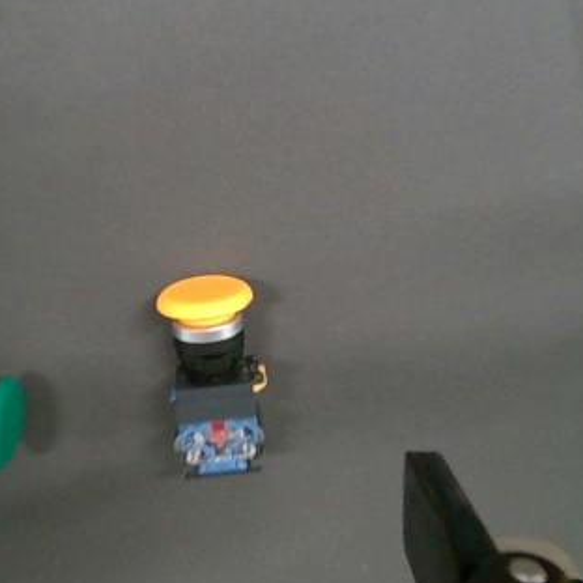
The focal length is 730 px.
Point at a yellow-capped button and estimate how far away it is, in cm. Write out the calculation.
Position in the image: (210, 299)
Edge pixels: (157, 300), (253, 300)
Apparent size = 253 − 157 = 96 px
True size ≈ 3.9 cm
Depth = focal length × true size / apparent size = 730 × 3.9 / 96 = 29.7 cm
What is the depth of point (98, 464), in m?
0.332
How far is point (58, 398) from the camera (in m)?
0.325
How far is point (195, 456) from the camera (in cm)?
30.1
